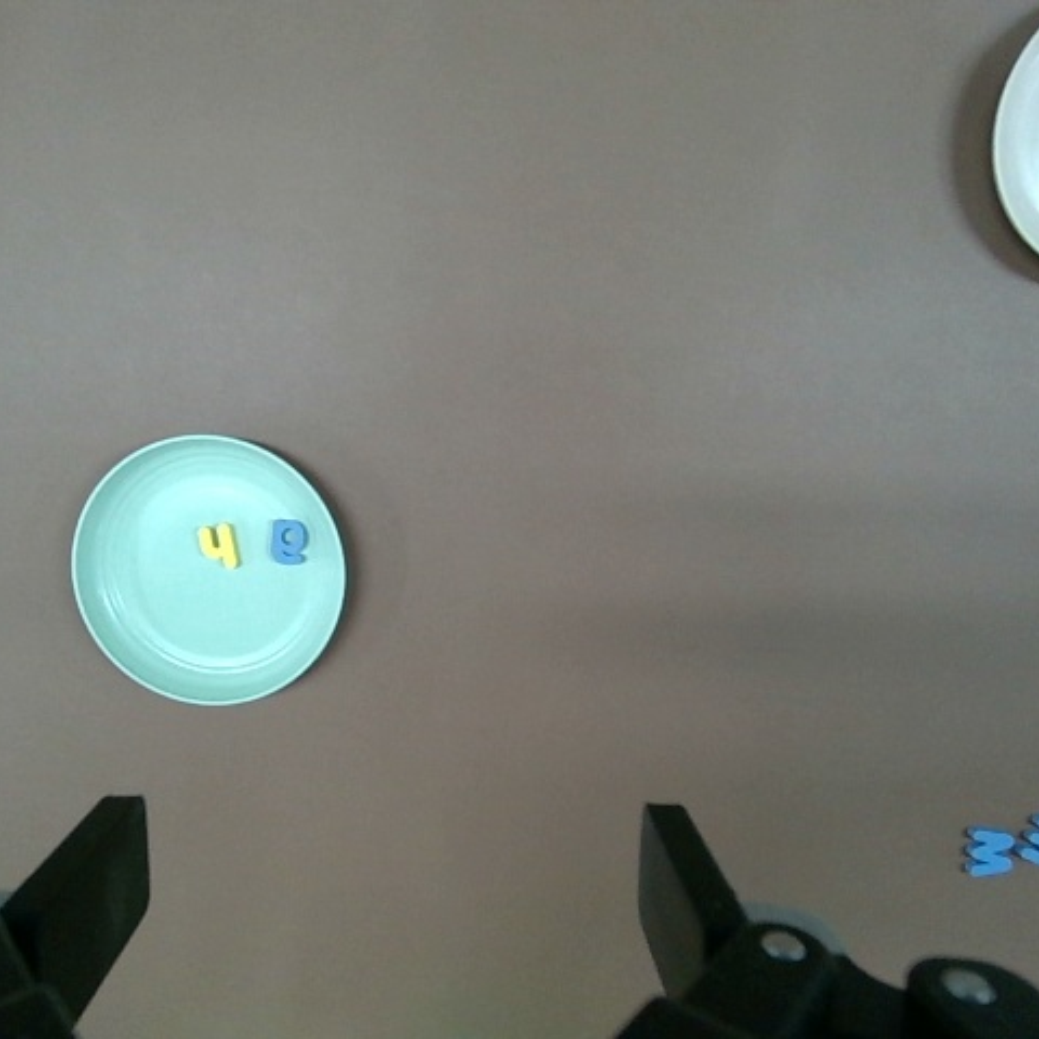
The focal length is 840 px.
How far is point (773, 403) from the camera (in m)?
0.606
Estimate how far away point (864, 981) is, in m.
0.107
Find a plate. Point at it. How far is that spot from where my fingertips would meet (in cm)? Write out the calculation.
Where the fingertips would meet: pixel (395, 846), depth: about 16.4 cm
Plate: pixel (208, 557), depth: about 62.5 cm
Ahead = object depth - fingertip depth = 62.5 - 16.4 = 46.1 cm
Right of the fingertips: about -16.8 cm
Down from the fingertips: about -4.1 cm
Total distance = sqrt(ahead^2 + right^2 + down^2) = sqrt(46.1^2 + (-16.8)^2 + (-4.1)^2) = 49.2 cm
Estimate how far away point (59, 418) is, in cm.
61.6
